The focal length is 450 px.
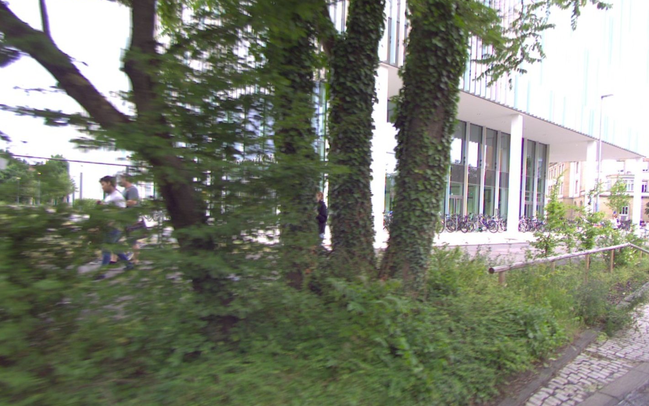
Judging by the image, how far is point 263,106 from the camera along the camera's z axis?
3305 mm

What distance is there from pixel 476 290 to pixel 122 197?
464 centimetres

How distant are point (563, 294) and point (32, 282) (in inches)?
230

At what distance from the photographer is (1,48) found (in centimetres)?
213

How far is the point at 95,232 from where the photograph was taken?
3236 mm

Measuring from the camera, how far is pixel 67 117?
2.72 m

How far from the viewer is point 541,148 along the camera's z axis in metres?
48.9

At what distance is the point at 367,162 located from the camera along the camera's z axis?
5.41 meters

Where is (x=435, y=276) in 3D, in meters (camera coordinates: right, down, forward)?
(1.33, 0.85, 5.45)

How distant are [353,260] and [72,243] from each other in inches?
102

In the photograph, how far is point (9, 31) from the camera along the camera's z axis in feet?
6.80

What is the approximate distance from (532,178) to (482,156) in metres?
9.70

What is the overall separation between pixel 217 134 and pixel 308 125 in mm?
1619

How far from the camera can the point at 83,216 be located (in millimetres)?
3118

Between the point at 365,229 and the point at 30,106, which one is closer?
the point at 30,106

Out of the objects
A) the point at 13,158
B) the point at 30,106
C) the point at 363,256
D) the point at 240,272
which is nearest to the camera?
the point at 13,158

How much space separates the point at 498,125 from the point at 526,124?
6.72 ft

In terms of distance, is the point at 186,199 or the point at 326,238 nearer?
the point at 186,199

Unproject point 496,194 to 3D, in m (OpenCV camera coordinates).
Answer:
(14.43, -0.65, 38.52)

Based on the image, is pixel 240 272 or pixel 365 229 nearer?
pixel 240 272

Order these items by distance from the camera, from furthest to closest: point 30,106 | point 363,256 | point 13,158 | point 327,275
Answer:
point 363,256 → point 327,275 → point 30,106 → point 13,158

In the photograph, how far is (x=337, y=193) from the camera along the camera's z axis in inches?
212

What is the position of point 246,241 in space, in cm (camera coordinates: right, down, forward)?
(-66, 31, 379)
